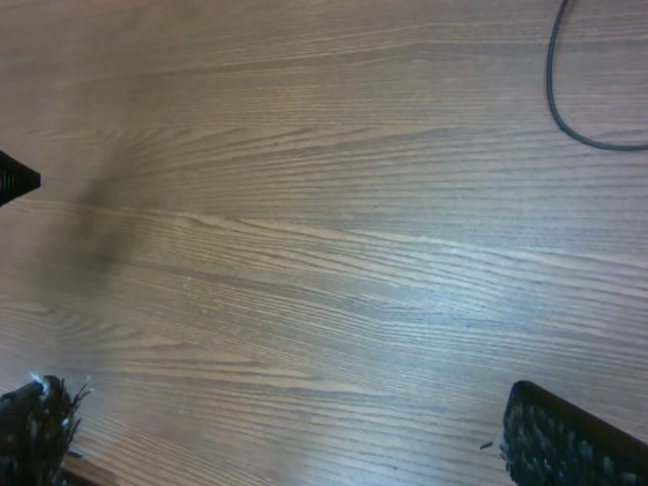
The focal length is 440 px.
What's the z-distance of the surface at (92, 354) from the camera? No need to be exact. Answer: approx. 0.59 m
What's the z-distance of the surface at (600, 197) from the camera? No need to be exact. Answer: approx. 0.41 m
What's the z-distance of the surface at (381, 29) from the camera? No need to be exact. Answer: approx. 0.52 m
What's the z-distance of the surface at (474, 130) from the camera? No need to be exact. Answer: approx. 0.46 m
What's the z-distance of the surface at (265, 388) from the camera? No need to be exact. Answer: approx. 0.49 m
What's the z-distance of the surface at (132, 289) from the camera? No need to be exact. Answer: approx. 0.58 m
